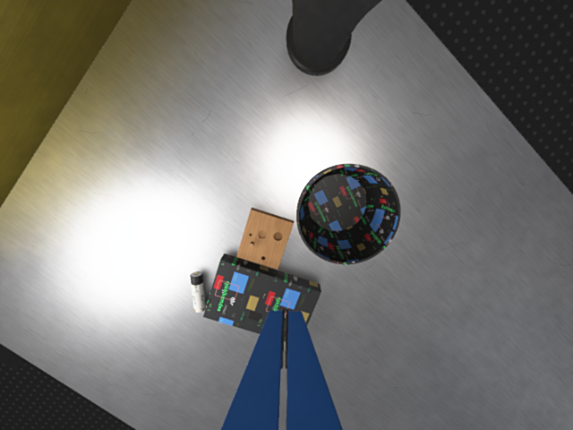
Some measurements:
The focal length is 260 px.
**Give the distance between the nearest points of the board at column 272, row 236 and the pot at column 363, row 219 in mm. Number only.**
21

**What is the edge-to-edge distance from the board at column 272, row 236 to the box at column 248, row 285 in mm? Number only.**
7

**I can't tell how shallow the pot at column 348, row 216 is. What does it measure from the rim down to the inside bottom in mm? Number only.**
86

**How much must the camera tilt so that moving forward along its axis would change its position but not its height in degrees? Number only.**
75

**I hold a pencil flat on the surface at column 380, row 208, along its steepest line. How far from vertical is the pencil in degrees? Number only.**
15

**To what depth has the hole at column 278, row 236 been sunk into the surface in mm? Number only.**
8

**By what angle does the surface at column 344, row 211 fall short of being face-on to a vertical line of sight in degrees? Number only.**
0

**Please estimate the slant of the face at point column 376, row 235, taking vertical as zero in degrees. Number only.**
8

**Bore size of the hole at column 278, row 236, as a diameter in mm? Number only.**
15

